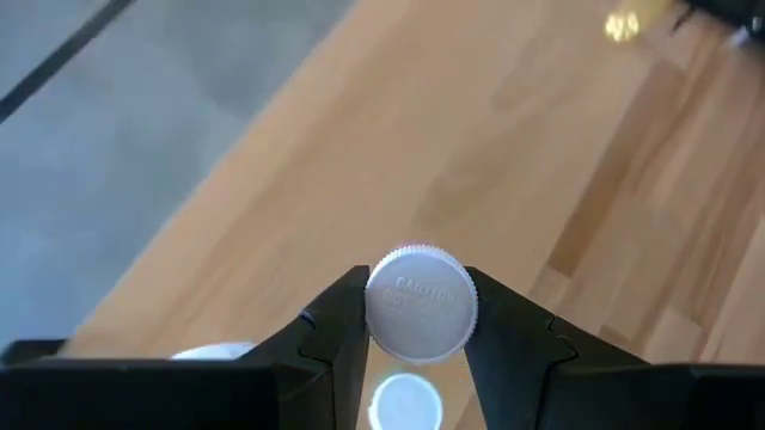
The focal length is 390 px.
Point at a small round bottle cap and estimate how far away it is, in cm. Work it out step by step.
Pixel: (421, 296)
Edge pixels: (418, 245), (424, 362)
Size in pixels = √((424 - 418)² + (362 - 245)²) = 117 px
Actual size ≈ 2.7 cm
Distance = focal length × actual size / size in pixels = 390 × 2.7 / 117 = 9.0 cm
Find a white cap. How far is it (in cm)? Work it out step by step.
Pixel: (408, 407)
Edge pixels: (372, 401), (441, 401)
Size in pixels = 441 - 372 = 69 px
Actual size ≈ 2.7 cm
Distance = focal length × actual size / size in pixels = 390 × 2.7 / 69 = 15.3 cm
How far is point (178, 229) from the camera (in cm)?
22.2
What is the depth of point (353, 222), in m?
0.23
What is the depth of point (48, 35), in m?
1.36
